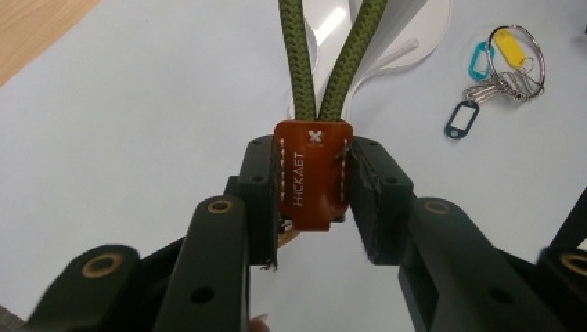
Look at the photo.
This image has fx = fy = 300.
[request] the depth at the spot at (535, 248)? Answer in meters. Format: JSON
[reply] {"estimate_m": 0.316}
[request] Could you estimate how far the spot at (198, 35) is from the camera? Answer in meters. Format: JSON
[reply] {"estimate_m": 0.293}
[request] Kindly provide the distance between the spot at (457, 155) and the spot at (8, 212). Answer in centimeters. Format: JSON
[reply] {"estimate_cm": 42.2}
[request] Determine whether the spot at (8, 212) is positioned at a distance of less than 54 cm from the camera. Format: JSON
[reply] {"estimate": true}
